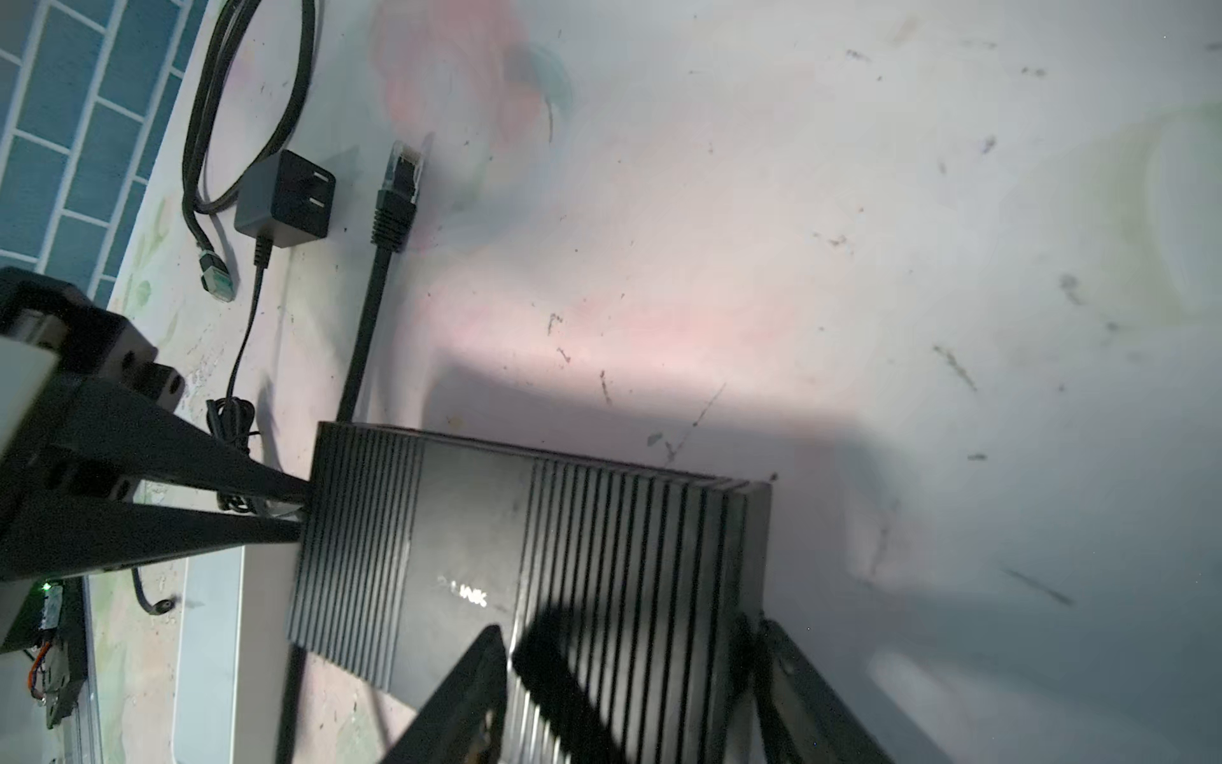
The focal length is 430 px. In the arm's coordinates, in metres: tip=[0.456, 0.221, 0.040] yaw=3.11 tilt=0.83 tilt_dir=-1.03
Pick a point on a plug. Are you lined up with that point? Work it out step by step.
Plug: at (286, 192)
Where the gripper would land if lowered straight down: (616, 645)
Offset right in the image: about -0.194 m
Offset up in the image: about 0.174 m
Image right, in the arm's axes = (cos(yaw), sin(yaw)) = (cos(3.11), sin(3.11)) = (-1.000, 0.032)
Image up, in the arm's axes = (-sin(yaw), cos(yaw)) = (-0.032, -1.000)
Move = offset right * image right + offset up * image up = -0.194 * (-1.000, 0.032) + 0.174 * (-0.032, -1.000) = (0.188, -0.180) m
Target = tip + move = (0.456, 0.221) + (0.188, -0.180) = (0.644, 0.041) m
Length of the move = sqrt(0.188^2 + (-0.180)^2) = 0.260 m
Lined up (within 0.02 m)? 0.260 >= 0.02, so no
